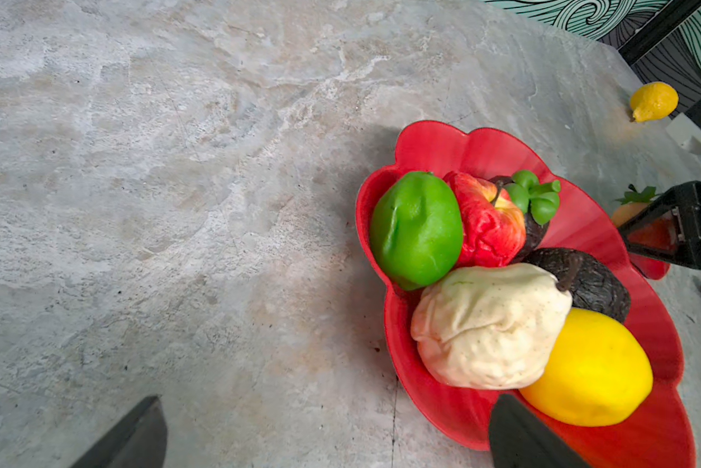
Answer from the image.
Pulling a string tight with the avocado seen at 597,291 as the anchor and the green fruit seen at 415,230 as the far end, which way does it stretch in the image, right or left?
left
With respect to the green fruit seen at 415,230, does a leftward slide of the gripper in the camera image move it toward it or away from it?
away from it
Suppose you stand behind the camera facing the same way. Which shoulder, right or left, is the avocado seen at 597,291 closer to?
right
